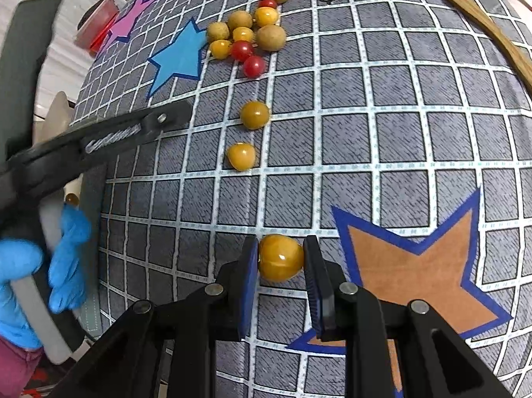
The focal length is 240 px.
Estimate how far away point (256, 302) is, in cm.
15.7
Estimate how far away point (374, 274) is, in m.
0.137
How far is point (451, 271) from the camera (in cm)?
11.9
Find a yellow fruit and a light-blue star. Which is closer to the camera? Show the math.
Yellow fruit: at (281, 255), depth ≈ 11.1 cm
Light-blue star: at (178, 59), depth ≈ 24.8 cm
Depths: 11.1 < 24.8
Closer to the camera: yellow fruit
